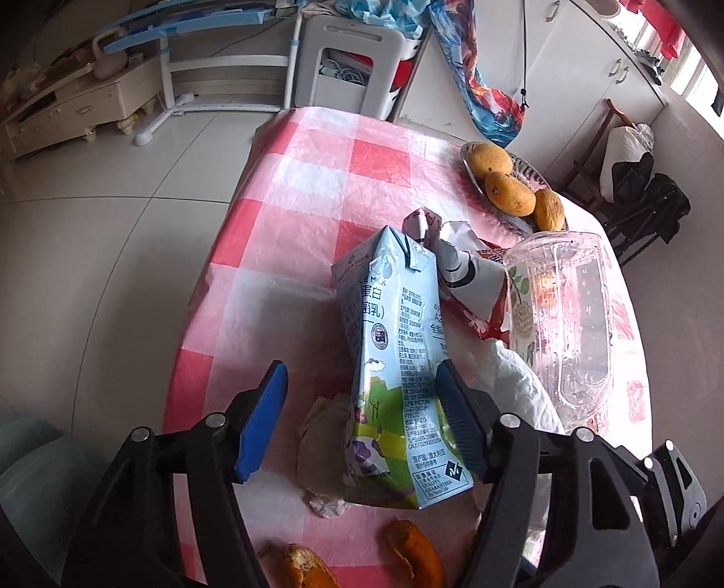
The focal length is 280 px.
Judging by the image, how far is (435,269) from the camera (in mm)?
150

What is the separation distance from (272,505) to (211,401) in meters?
0.063

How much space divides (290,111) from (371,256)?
23.4 centimetres

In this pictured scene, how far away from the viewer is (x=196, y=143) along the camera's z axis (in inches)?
31.96

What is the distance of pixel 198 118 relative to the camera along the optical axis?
0.886 m

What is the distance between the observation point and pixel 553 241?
12.8 cm

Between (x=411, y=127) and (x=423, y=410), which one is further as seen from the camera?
(x=411, y=127)

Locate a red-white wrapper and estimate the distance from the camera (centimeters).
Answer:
[466, 276], 16.3 centimeters

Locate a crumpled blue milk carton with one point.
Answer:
(398, 362)

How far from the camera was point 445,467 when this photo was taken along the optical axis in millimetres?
97

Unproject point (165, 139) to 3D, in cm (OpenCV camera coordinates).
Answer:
(-79.2, -62.7, 79.6)

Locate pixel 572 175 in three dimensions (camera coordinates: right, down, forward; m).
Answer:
(1.074, -0.598, 1.012)

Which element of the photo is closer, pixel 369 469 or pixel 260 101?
pixel 369 469

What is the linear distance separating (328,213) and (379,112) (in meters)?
0.915

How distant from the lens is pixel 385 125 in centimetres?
27.6

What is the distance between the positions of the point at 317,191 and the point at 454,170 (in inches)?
6.26

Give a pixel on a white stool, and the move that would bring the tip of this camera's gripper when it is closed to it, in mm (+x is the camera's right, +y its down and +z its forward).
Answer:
[353,73], offset (-23, -827, 640)

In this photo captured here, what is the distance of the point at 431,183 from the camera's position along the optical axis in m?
0.245

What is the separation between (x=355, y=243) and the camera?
191mm

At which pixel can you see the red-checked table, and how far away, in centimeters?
(290, 217), 18.7 centimeters

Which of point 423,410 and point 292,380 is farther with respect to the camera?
point 292,380
